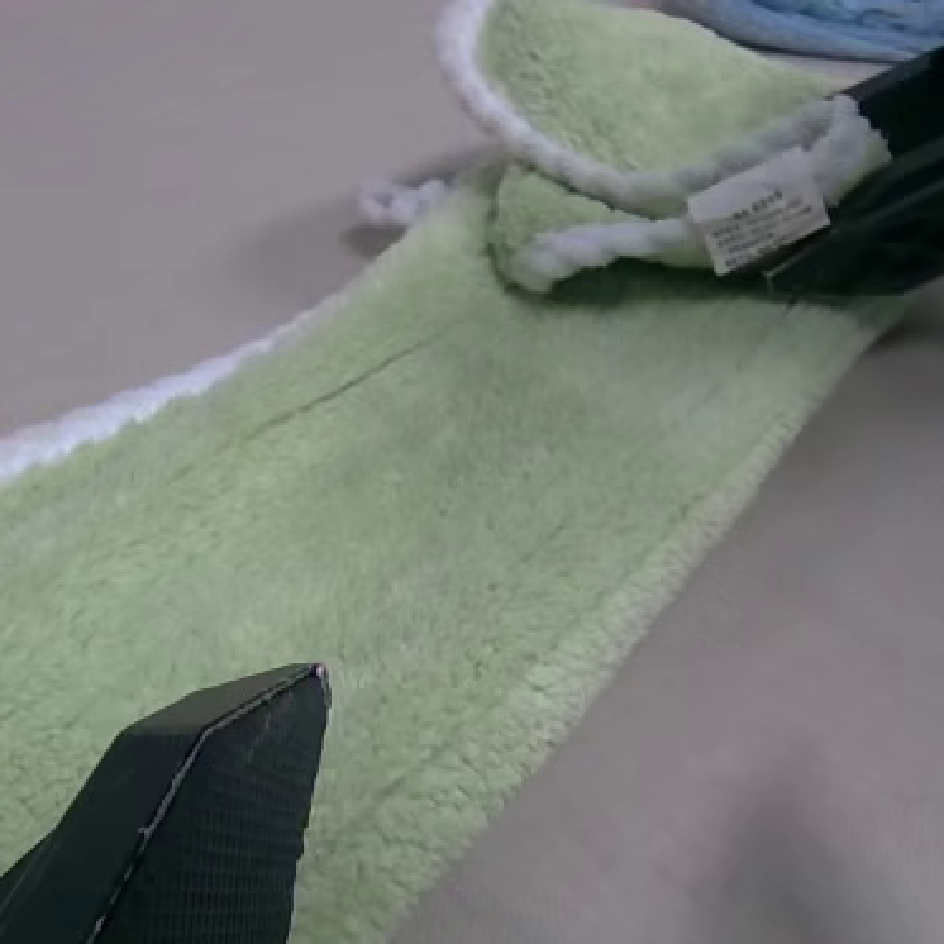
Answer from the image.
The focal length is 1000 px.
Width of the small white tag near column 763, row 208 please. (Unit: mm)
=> 16 millimeters
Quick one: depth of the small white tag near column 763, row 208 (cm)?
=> 19.6 centimeters
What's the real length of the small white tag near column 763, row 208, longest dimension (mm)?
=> 24 millimeters
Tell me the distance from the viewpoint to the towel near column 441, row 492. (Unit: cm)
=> 17.2 centimeters
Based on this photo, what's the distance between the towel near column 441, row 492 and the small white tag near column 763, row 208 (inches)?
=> 3.4 inches
